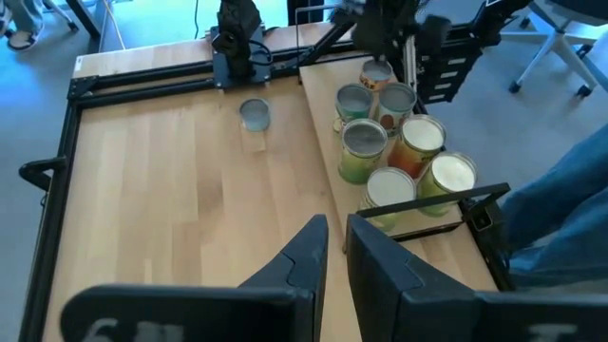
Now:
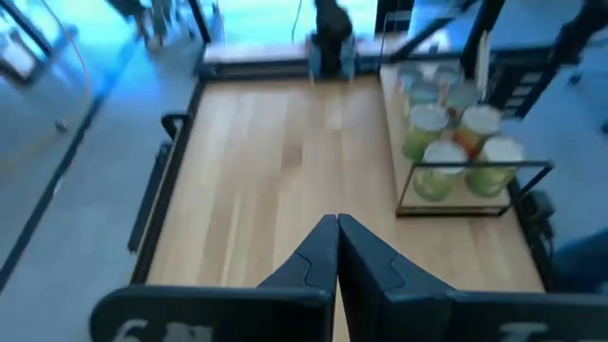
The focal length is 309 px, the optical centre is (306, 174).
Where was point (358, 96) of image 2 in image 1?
[279, 103]
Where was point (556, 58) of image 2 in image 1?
[478, 39]
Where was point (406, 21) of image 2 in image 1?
[319, 9]
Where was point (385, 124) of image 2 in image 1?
[314, 136]
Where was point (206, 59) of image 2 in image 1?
[78, 73]
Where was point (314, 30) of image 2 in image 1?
[216, 27]
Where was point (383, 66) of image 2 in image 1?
[302, 66]
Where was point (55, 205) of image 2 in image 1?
out of view
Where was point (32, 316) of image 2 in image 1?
out of view
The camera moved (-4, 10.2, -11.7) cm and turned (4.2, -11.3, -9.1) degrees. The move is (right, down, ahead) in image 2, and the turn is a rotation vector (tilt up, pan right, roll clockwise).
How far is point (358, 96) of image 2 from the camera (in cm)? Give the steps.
In image 1: (279, 103)
Lens distortion: small
Without the rotation = (279, 103) rotated by (-4.2, 11.3, 9.1) degrees = (350, 128)
Shift in y = 128 − 96 = 32 px
Pixels from centre = 128 − 174 = -46 px
Depth = (focal length × move down − pixels from centre × move ahead) ÷ shift = (309 × 10.2 − (-46) × (-11.7)) ÷ 32 = (3151.8 − 538.2) ÷ 32 = 2613.6 ÷ 32 = 81.7 cm
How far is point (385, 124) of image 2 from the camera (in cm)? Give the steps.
In image 1: (314, 136)
Lens distortion: small
Without the rotation = (314, 136) rotated by (-4.2, 11.3, 9.1) degrees = (380, 165)
Shift in y = 165 − 124 = 41 px
Pixels from centre = 165 − 174 = -9 px
Depth = (focal length × move down − pixels from centre × move ahead) ÷ shift = (309 × 10.2 − (-9) × (-11.7)) ÷ 41 = (3151.8 − 105.3) ÷ 41 = 3046.5 ÷ 41 = 74.3 cm
